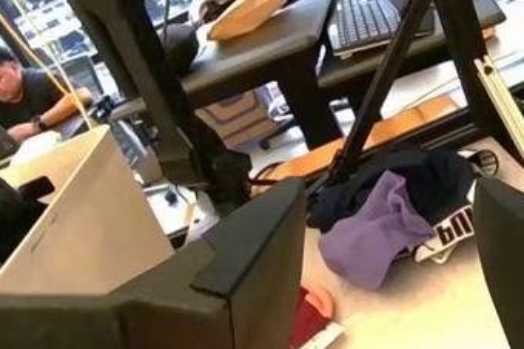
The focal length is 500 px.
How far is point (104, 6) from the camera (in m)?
0.55
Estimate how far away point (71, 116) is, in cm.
225.0
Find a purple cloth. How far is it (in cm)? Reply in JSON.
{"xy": [386, 227], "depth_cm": 47.2}
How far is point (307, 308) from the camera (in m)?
0.48
